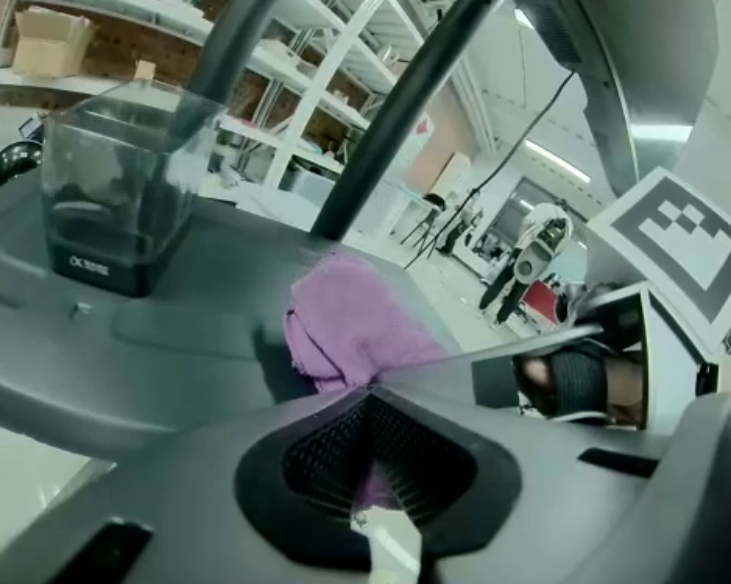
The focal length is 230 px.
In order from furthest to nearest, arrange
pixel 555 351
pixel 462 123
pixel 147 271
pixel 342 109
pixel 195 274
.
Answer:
pixel 462 123 → pixel 342 109 → pixel 195 274 → pixel 147 271 → pixel 555 351

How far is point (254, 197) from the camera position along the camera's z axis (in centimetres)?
111.6

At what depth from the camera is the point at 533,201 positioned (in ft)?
14.969

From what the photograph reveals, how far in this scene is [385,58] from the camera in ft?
4.302

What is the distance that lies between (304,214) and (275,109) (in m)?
1.255

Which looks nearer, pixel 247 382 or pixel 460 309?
pixel 247 382

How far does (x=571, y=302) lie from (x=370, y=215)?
272.4 cm

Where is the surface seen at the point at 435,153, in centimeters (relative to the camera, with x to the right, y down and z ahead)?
(126.6, -246.6, 370.6)

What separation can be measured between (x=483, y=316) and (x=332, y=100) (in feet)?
9.367

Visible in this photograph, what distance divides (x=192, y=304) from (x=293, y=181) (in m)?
1.846

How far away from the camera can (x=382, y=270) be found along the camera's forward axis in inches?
12.93

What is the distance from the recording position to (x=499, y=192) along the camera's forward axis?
4.737 metres

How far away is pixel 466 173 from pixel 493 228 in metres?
1.528

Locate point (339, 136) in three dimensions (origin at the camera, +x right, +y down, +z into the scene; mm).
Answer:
(-282, -1669, 2206)

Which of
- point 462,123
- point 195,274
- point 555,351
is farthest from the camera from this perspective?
point 462,123

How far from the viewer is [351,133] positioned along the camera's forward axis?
2.221 m

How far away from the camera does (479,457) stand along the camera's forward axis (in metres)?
0.056

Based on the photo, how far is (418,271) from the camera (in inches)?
111.84

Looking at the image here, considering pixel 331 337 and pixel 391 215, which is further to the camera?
pixel 391 215

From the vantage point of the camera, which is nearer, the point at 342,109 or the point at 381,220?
the point at 342,109

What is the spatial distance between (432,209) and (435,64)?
163.02 inches

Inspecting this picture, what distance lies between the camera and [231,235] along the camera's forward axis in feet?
0.635

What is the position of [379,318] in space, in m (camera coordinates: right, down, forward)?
(0.008, 0.015, 0.131)
